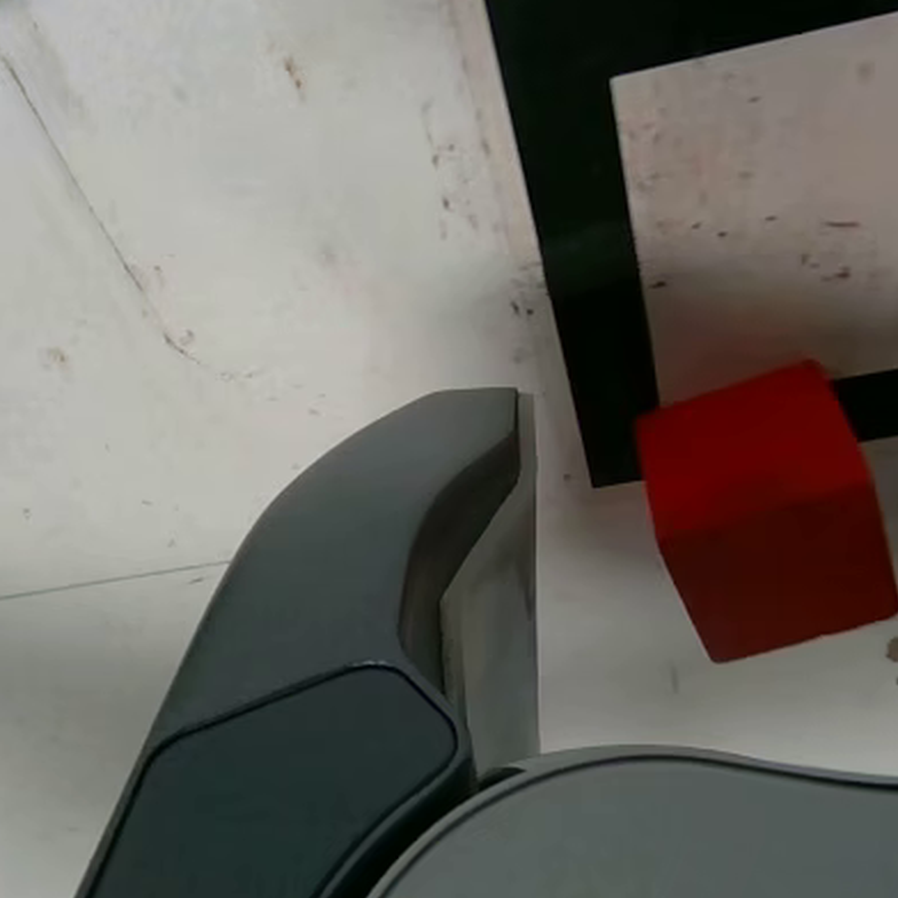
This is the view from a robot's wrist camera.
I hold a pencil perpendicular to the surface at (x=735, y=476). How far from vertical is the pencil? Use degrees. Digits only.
88

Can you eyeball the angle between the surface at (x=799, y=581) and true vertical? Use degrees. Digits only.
88

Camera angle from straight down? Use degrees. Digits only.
38

